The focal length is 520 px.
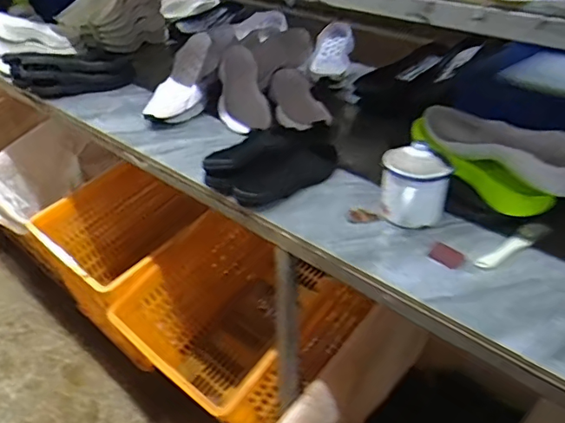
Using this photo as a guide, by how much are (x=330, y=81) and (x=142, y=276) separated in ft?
2.335

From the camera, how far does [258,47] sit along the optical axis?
4.594ft

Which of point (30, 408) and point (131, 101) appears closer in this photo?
point (131, 101)

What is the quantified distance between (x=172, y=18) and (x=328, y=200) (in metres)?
1.165

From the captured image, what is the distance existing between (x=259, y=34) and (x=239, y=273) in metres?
0.782

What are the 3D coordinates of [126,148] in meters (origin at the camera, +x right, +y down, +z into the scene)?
(-0.338, -0.136, 1.128)

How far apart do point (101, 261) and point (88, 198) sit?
0.779ft

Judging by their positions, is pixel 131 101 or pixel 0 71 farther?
pixel 0 71

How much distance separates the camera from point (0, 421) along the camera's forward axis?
1.626 meters

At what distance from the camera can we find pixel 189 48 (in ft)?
4.241

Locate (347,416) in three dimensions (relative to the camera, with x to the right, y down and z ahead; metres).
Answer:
(0.148, 0.466, 1.185)

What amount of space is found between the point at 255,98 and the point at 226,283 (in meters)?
0.763

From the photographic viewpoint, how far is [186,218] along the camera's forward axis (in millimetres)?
2014

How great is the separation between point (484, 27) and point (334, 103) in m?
0.709

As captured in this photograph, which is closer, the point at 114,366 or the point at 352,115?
the point at 352,115

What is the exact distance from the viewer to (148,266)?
4.593ft

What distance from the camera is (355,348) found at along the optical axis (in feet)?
3.731

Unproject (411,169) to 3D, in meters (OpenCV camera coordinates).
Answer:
(0.204, -0.066, 0.825)

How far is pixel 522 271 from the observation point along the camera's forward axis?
758mm

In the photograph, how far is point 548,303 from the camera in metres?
0.709

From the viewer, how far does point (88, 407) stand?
5.437 ft

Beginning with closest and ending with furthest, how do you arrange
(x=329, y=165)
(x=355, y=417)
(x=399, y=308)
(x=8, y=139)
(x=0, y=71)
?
(x=399, y=308)
(x=329, y=165)
(x=355, y=417)
(x=0, y=71)
(x=8, y=139)

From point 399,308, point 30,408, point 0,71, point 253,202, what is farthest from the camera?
point 30,408
